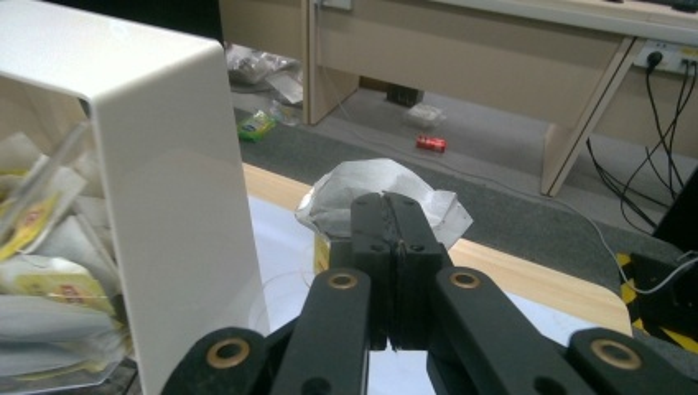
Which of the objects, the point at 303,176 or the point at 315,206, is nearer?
the point at 315,206

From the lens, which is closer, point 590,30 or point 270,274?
point 270,274

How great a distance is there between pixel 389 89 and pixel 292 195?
1729mm

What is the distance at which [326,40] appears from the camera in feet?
5.02

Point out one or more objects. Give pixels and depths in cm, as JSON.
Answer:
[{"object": "tea bag", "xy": [374, 190], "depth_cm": 13.6}]

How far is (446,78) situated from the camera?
1.41 meters

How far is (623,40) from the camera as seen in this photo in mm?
1118

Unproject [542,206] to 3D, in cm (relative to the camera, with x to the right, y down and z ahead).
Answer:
(78.4, 3.8, 143.9)

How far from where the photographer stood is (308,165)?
61.13 inches

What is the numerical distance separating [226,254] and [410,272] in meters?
0.16

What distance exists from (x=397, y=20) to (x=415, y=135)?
23.23 inches

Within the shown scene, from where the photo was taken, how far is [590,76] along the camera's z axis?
1206 mm

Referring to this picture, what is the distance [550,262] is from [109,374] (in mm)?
1341

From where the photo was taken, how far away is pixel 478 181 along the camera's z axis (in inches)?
60.54

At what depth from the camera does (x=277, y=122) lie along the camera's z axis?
1800 mm

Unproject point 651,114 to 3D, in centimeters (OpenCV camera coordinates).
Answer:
(107.4, -29.4, 126.0)

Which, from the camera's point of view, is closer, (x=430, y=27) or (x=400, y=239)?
(x=400, y=239)

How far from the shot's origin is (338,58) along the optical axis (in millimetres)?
1558
